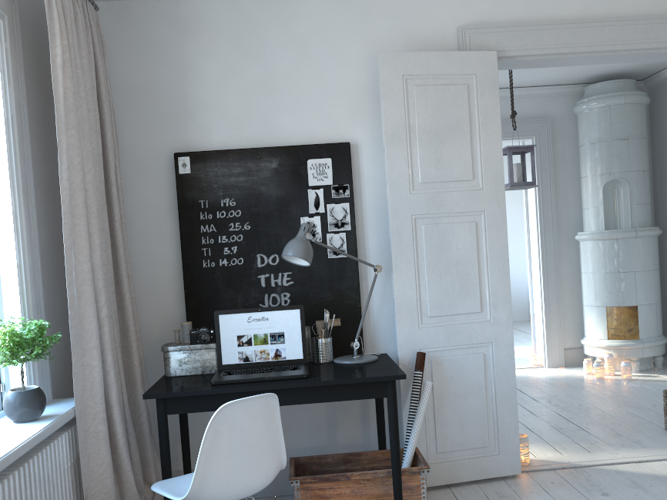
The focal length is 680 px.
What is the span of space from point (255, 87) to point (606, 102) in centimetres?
400

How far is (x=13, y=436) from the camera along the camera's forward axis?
93.4 inches

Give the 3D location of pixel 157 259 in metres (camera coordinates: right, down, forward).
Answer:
(-0.96, 0.05, 3.72)

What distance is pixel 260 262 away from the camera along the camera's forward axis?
370 centimetres

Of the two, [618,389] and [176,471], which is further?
[618,389]

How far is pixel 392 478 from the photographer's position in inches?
121

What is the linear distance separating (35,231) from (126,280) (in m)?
0.55

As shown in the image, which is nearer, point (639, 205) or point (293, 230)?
point (293, 230)

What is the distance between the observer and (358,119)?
3.79 metres

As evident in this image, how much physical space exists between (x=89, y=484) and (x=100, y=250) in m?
1.01

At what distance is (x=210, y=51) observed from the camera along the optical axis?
3743mm

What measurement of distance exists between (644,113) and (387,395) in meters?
4.75

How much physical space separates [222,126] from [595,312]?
4358 millimetres

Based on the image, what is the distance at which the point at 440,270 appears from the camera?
367cm

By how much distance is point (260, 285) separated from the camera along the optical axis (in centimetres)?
369

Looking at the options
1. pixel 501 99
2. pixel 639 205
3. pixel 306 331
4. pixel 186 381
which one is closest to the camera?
pixel 186 381

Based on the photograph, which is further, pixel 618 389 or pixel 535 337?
pixel 535 337

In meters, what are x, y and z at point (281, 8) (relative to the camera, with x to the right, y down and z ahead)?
(-0.28, -1.31, 3.77)

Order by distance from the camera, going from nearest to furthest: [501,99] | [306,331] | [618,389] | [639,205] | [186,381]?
1. [186,381]
2. [306,331]
3. [618,389]
4. [639,205]
5. [501,99]

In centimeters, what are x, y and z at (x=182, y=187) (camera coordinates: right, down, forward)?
(-81, -33, 367)

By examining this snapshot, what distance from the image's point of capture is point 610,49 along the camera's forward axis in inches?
151

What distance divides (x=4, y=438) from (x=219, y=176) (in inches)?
70.2

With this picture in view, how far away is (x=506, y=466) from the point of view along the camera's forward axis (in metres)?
3.73
